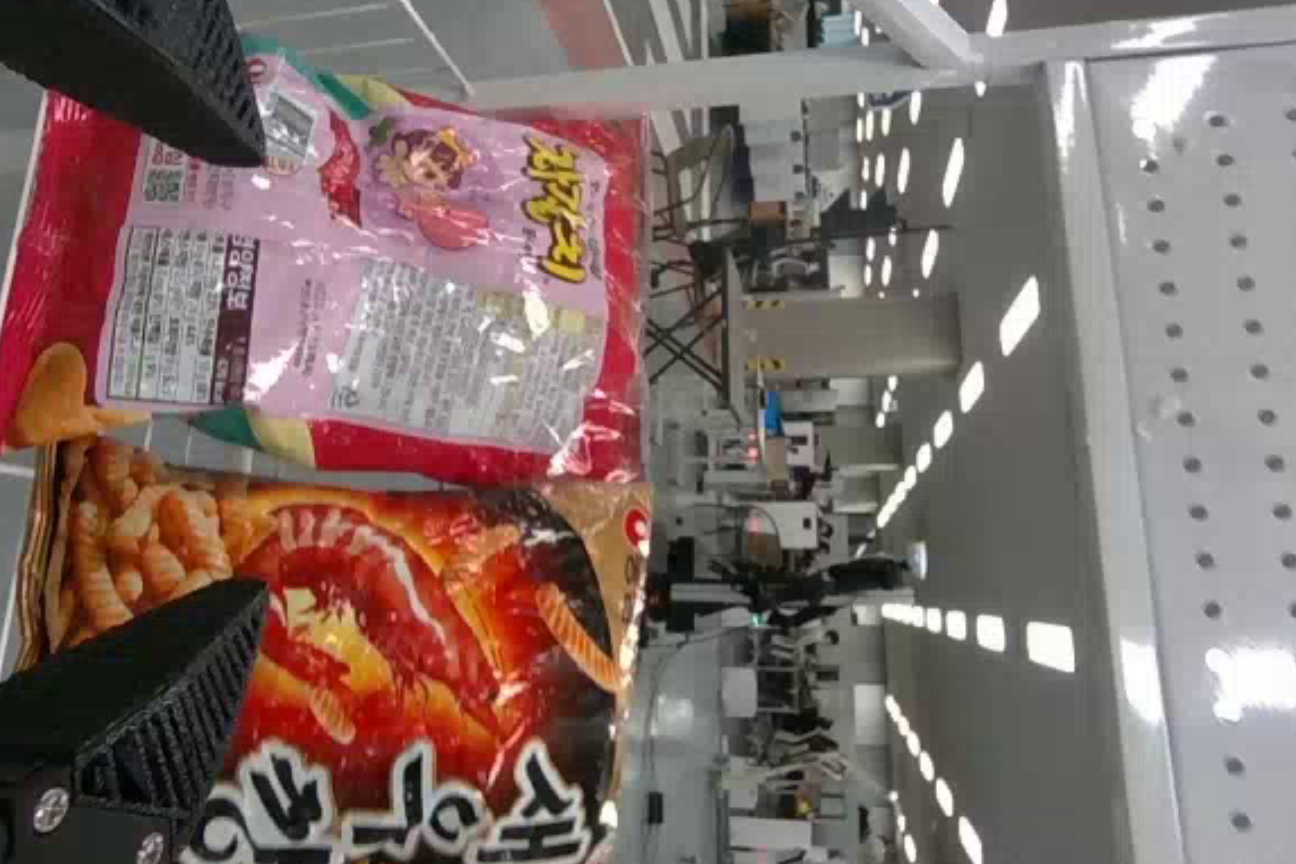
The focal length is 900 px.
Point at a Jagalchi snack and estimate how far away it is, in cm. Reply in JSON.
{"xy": [405, 295], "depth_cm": 31.6}
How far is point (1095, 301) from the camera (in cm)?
32.0
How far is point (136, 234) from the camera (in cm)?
27.7
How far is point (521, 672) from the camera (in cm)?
28.9
